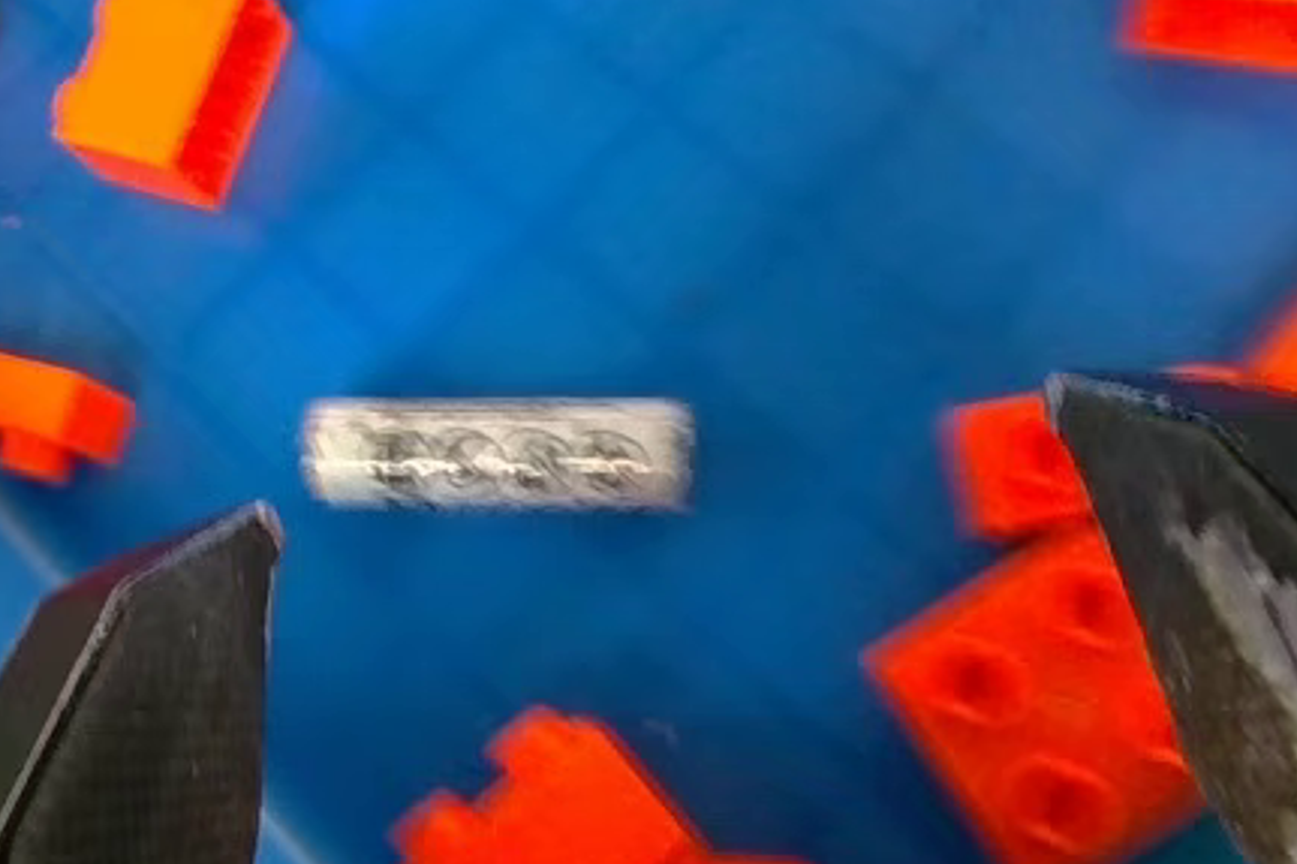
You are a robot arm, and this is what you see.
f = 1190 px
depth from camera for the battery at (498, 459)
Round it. About 6 in
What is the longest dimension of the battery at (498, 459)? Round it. About 2 in
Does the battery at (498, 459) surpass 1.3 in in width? No
